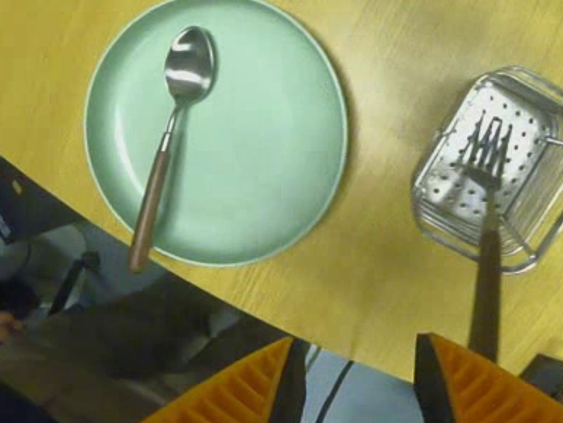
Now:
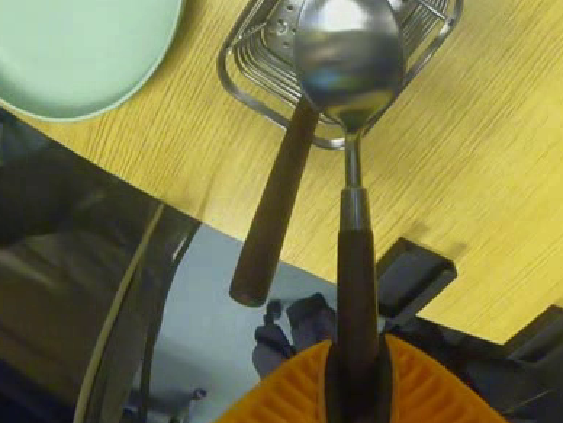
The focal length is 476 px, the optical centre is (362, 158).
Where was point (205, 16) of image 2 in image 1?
[361, 164]
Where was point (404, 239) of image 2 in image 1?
[542, 354]
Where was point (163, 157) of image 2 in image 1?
[312, 302]
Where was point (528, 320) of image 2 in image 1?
out of view
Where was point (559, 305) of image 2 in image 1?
out of view
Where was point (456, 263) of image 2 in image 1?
out of view
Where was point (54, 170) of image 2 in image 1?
[165, 307]
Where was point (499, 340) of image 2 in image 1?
out of view
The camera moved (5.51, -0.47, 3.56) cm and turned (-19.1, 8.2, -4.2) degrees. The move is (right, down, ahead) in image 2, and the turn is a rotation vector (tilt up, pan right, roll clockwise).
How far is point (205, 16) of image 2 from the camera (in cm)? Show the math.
Match in image 1: (361, 164)
Lens distortion: too large to triangulate
Estimated depth ≈ 28.4 cm
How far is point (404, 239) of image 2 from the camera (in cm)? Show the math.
Match in image 1: (542, 354)
Lens distortion: too large to triangulate
Estimated depth ≈ 36.6 cm
